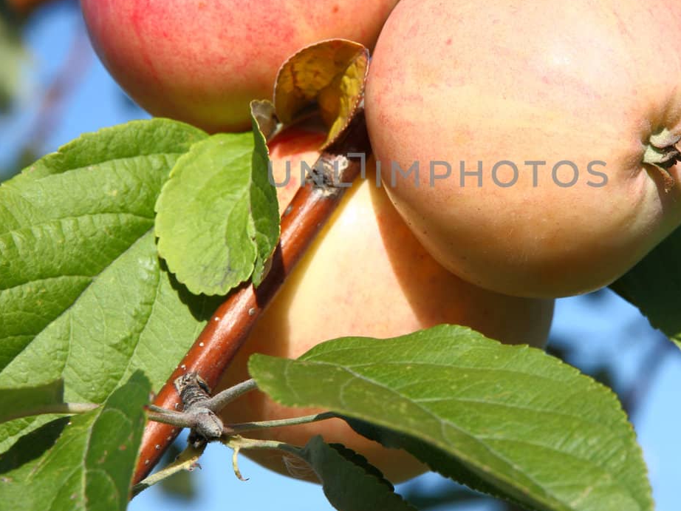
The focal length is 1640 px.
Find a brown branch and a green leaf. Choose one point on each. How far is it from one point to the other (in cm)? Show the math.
Brown branch: pixel (261, 296), depth ≈ 31.0 cm
Green leaf: pixel (58, 282), depth ≈ 31.2 cm
Gap in the image plane ≈ 3.9 cm
Depth gap = 31.2 - 31.0 = 0.2 cm
Straight-line distance = √(gap in the image plane² + depth gap²) = √(3.9² + 0.2²) = 3.9 cm
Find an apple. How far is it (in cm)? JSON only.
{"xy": [550, 103], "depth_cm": 29.0}
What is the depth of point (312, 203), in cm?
31.8
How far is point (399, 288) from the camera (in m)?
0.328
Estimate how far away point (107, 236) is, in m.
0.317
